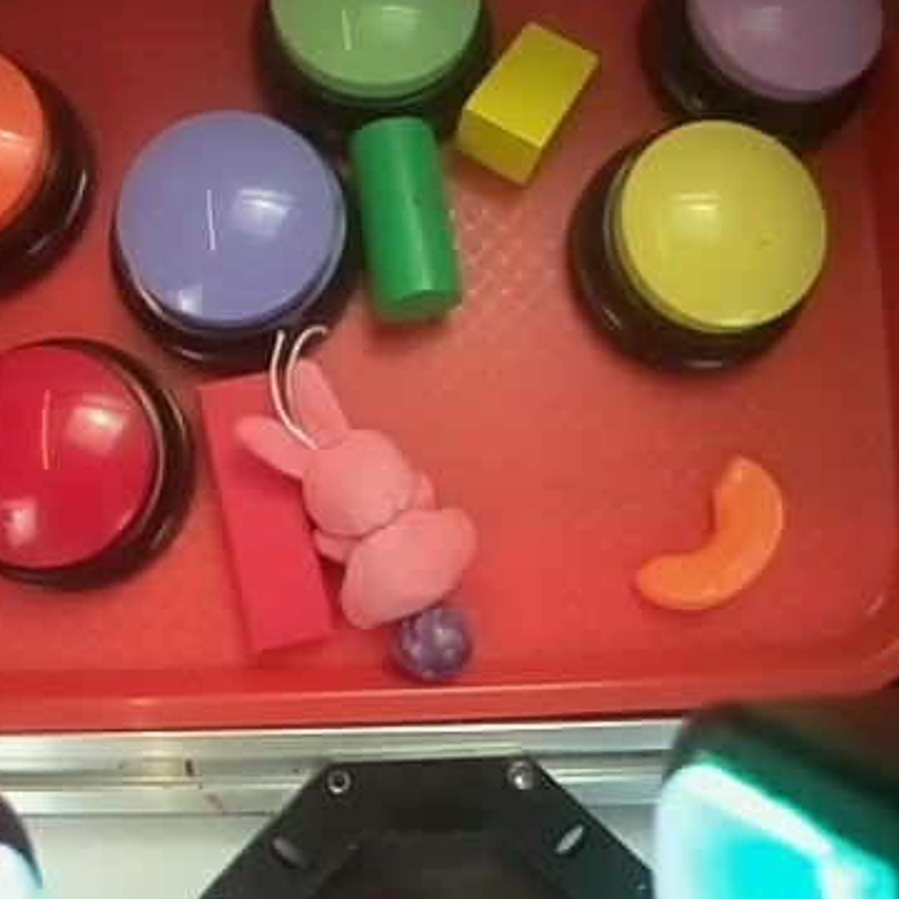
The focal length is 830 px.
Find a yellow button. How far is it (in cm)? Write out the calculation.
Position in the image: (720, 235)
Edge pixels: (720, 123), (720, 333)
Apparent size = 333 - 123 = 210 px
Actual size: about 6.8 cm
Depth = focal length * actual size / apparent size = 830 * 6.8 / 210 = 26.9 cm
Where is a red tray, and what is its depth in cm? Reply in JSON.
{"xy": [583, 455], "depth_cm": 29.1}
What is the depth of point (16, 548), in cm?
25.1
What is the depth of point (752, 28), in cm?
26.3
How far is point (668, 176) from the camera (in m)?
0.258
